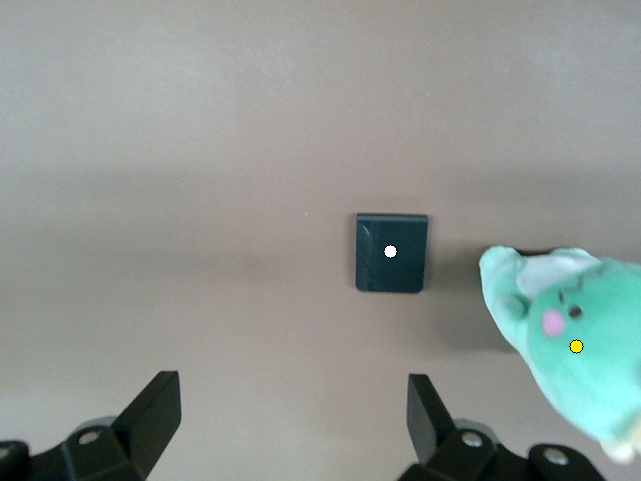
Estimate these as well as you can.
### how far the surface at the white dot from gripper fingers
approx. 259mm

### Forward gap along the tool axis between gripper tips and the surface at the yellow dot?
approx. 77mm

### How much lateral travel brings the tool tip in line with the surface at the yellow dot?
172mm to the right

